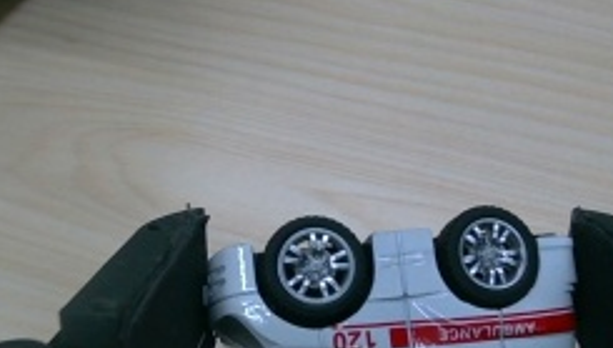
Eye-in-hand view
depth to the white toy ambulance at <399, 341>: 8.1 cm
camera depth of the tabletop at <371, 68>: 21.1 cm
measured depth of the spot at <341, 344>: 8.1 cm
the spot at <276, 291> vs the spot at <68, 211> farther: The spot at <68, 211>
more remote of the spot at <53, 219> and the spot at <1, 53>: The spot at <1, 53>
estimated depth of the spot at <381, 108>: 20.1 cm
the spot at <329, 294> z distance from camera: 8.1 cm
